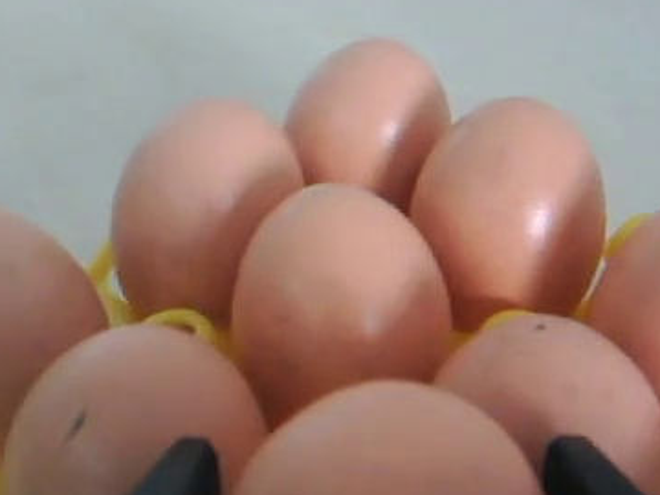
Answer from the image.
Quick one: depth of the spot at (439,325)? -> I'd say 0.162 meters.
From the camera, how far is the spot at (640,226)? -> I'd say 0.168 meters.
Estimate the camera's range to the spot at (341,149). -> Around 0.200 meters.
Along the viewing direction, how far away is the spot at (622,477)? -> Close to 0.102 meters.
Report the depth value at the spot at (407,277). -> The spot at (407,277) sits about 0.158 meters away.
